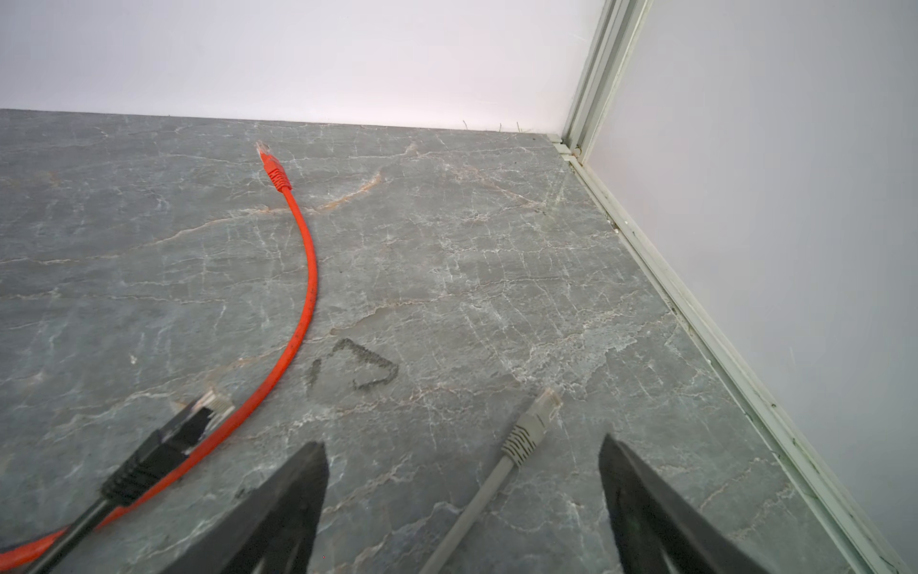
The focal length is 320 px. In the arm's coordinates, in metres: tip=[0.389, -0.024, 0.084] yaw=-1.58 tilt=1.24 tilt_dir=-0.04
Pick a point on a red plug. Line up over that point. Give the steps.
Red plug: pixel (272, 160)
Where the gripper would land: (445, 514)
Error right in the picture ≈ -0.144 m
Error up in the picture ≈ 0.209 m
Picture right, in the arm's axes = (cos(yaw), sin(yaw)) = (cos(-1.58), sin(-1.58)) = (-0.009, -1.000)
Picture up, in the arm's axes = (-sin(yaw), cos(yaw)) = (1.000, -0.009)
Move = error right × picture right + error up × picture up = -0.144 × (-0.009, -1.000) + 0.209 × (1.000, -0.009) = (0.210, 0.142) m
New position = tip + move = (0.389, -0.024) + (0.210, 0.142) = (0.599, 0.118) m
Length of the move = √(0.210² + 0.142²) = 0.254 m
Lined up to begin with (within 0.02 m)? 0.254 ≥ 0.02, so no
